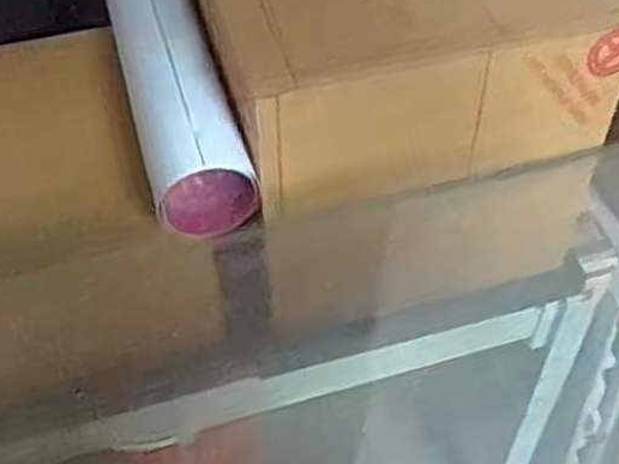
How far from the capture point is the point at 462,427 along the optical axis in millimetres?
1472

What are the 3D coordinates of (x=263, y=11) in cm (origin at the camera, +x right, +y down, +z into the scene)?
(-3.4, -16.6, 65.2)

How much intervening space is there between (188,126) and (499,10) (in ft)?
0.821

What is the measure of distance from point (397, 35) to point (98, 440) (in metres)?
0.927

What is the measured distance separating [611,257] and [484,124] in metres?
0.344

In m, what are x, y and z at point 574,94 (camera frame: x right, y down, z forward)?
(0.212, -0.110, 0.682)

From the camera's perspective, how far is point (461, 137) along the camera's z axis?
0.685 m

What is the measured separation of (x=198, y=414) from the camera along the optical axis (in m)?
1.408

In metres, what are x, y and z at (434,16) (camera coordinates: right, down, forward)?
(0.096, -0.164, 0.653)

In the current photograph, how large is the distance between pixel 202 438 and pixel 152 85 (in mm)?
858

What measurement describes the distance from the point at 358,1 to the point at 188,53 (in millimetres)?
146

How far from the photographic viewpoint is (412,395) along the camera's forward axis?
4.860 ft

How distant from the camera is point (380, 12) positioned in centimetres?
65.6

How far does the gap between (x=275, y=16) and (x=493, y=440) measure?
3.339 ft

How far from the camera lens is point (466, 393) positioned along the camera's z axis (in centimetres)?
146.3

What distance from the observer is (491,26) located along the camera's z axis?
635mm

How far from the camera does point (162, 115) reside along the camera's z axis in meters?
0.666

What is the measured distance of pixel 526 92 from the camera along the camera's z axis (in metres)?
0.668
